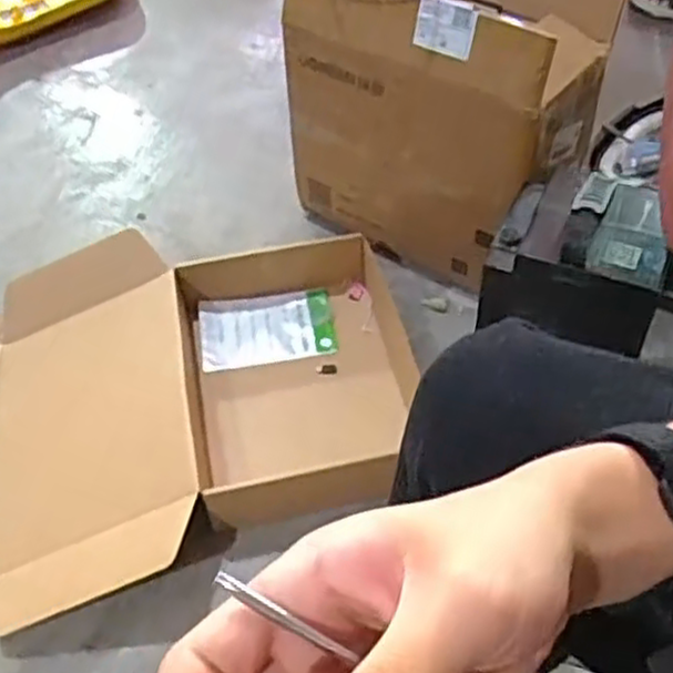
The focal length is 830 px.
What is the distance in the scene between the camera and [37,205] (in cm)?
137.3

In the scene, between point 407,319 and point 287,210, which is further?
point 287,210

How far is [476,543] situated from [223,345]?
38.36 inches

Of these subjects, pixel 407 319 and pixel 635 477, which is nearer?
pixel 635 477

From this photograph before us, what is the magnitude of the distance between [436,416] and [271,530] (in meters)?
0.57

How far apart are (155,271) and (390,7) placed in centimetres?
48.5

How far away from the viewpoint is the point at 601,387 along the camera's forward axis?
0.40m

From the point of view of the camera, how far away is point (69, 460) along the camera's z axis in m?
1.02

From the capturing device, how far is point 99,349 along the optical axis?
1.09 meters

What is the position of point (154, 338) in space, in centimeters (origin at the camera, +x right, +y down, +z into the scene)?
(-24.1, 0.3, 111.8)

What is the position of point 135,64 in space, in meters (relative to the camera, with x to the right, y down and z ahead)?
(-0.421, -0.572, 1.756)

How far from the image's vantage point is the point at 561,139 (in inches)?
40.38

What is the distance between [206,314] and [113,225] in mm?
268

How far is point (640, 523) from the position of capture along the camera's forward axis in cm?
26.7

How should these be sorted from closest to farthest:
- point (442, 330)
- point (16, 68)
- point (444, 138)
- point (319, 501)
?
point (319, 501) → point (444, 138) → point (442, 330) → point (16, 68)

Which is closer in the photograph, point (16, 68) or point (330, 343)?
point (330, 343)

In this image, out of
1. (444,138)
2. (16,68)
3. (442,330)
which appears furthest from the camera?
(16,68)

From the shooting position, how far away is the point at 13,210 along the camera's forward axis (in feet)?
4.64

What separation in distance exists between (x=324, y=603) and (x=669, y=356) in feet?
3.30

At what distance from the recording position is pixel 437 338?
1.14 meters

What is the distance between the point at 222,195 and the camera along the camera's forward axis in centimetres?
141.2

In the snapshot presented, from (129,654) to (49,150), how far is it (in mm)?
1010

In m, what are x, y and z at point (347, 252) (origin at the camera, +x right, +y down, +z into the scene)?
(0.016, -0.120, 1.183)
